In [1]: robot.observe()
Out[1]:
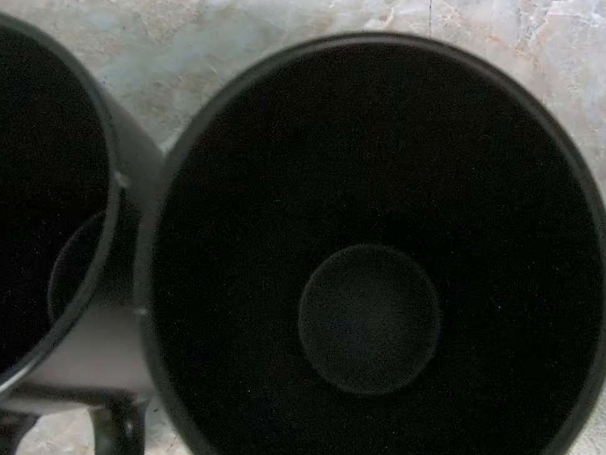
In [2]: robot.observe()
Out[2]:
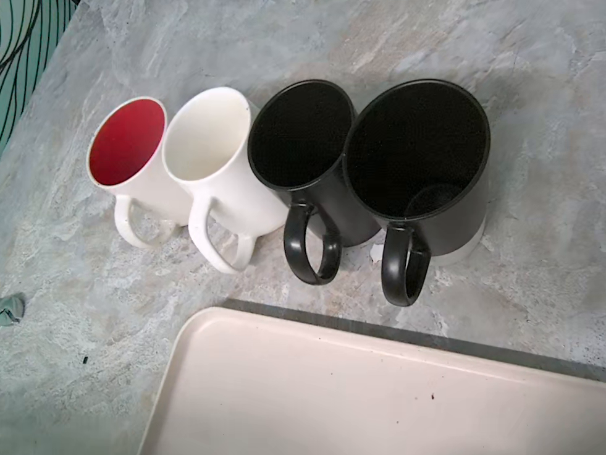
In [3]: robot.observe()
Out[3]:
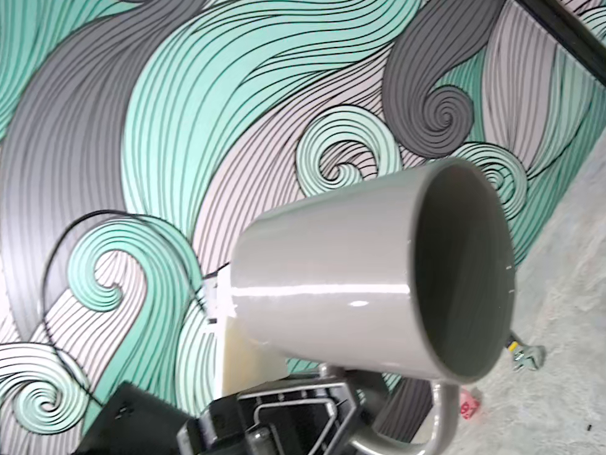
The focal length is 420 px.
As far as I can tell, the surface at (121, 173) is 0.68 m from the camera.
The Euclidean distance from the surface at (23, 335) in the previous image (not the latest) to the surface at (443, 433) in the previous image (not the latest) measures 0.44 m.
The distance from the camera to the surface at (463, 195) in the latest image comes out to 0.16 m.
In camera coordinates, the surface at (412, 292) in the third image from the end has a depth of 0.14 m.
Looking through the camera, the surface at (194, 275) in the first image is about 0.09 m away.
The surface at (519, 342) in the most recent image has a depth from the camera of 0.53 m.
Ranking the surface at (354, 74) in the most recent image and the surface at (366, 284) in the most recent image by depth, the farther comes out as the surface at (354, 74) in the most recent image.
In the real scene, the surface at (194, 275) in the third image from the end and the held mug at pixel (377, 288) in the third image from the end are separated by 0.08 m, point to point.
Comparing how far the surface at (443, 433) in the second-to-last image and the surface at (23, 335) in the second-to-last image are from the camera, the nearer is the surface at (443, 433) in the second-to-last image.
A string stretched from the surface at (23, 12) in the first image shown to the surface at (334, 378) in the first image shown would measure 0.22 m.
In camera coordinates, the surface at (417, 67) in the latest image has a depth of 0.67 m.
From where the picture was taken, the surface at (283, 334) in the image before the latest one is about 0.34 m away.
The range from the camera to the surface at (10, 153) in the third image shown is 0.68 m.
